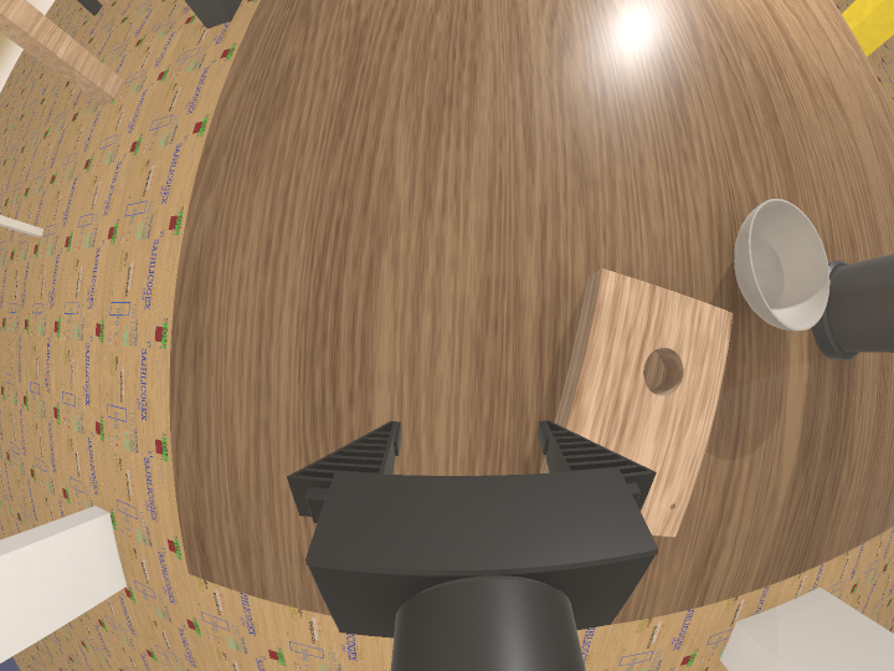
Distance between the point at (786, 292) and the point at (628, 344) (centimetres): 17 cm
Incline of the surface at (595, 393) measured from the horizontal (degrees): 0 degrees
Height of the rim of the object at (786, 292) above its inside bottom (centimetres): 4 cm
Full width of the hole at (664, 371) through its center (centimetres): 3 cm
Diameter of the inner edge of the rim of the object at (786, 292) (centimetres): 9 cm
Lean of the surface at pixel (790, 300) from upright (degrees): 42 degrees
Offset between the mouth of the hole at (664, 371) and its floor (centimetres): 3 cm
